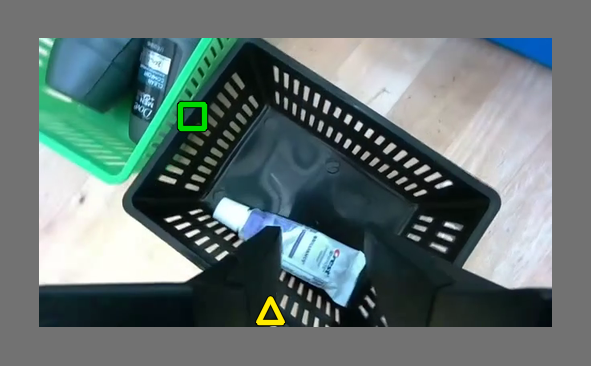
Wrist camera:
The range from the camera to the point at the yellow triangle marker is 8.3 cm.
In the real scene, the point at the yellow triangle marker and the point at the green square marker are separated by 10.5 cm, point to point.
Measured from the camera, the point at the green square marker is 13.7 cm away.
